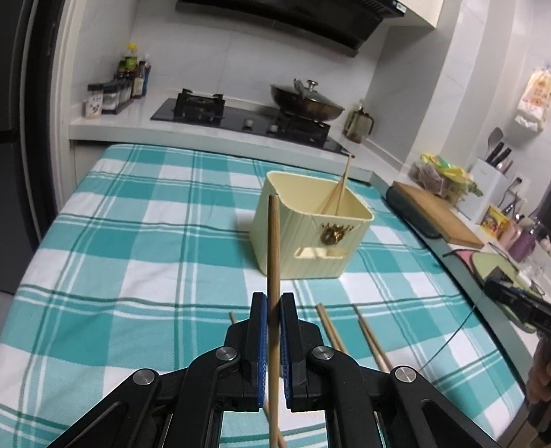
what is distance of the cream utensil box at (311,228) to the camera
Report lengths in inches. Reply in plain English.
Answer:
The depth of the cream utensil box at (311,228) is 14in.
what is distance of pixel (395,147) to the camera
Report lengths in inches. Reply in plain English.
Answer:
The depth of pixel (395,147) is 44in.
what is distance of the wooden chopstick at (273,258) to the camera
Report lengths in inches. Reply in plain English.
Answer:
The depth of the wooden chopstick at (273,258) is 5in.
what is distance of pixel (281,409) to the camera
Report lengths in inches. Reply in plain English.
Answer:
The depth of pixel (281,409) is 9in.
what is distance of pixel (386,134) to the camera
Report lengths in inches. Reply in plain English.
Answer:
The depth of pixel (386,134) is 46in.
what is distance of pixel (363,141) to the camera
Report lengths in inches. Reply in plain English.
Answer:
The depth of pixel (363,141) is 52in.
